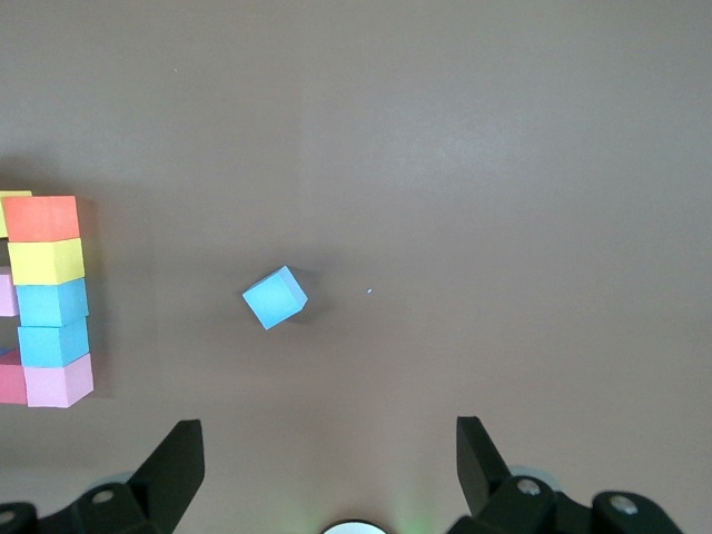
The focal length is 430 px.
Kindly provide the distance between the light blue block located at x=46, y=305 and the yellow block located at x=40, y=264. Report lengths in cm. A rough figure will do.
Around 6 cm.
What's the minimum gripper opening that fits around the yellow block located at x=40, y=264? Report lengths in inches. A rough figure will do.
Around 2 in.
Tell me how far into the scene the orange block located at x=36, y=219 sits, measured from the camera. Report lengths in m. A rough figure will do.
Around 0.57 m.
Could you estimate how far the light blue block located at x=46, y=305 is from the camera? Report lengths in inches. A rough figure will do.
Around 24 in.
